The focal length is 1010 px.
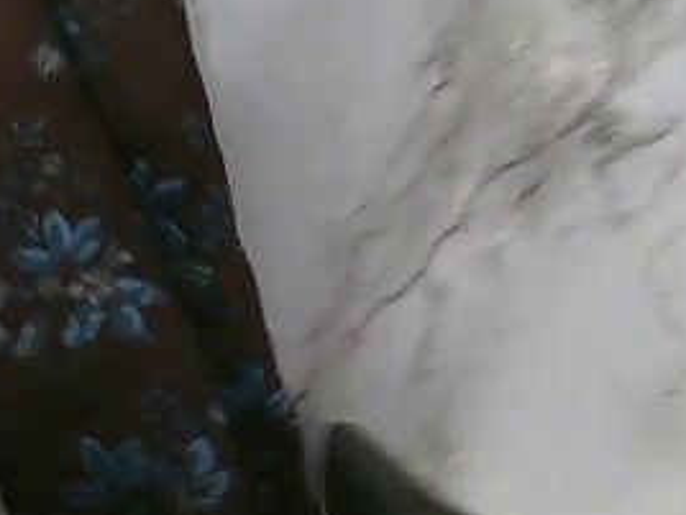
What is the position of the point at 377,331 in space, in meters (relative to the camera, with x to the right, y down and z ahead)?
(0.005, 0.011, 0.155)

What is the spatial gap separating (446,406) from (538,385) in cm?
1.5

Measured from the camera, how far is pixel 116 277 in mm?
126

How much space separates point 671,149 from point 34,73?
9.5 centimetres

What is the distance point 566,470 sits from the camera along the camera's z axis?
164mm

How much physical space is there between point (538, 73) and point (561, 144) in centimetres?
1.1

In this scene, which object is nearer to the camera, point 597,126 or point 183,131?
point 183,131

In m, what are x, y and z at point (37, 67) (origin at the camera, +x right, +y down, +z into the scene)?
(-0.039, -0.024, 0.125)

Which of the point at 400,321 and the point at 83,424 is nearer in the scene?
the point at 83,424

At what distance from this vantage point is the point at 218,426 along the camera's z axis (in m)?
0.130

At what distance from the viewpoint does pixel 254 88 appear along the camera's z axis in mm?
146

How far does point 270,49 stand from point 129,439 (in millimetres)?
59

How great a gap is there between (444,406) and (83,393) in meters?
0.059

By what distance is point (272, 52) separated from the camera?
0.146 meters

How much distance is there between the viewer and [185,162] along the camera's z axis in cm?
13.6

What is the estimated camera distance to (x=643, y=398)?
0.165m

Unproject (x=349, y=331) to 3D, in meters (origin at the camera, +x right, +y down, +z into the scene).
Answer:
(0.001, 0.011, 0.154)

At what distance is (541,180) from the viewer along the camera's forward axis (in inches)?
6.17

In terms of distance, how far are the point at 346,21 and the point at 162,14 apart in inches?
1.09

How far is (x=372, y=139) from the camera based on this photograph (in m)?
0.151

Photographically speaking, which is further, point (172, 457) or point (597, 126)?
point (597, 126)
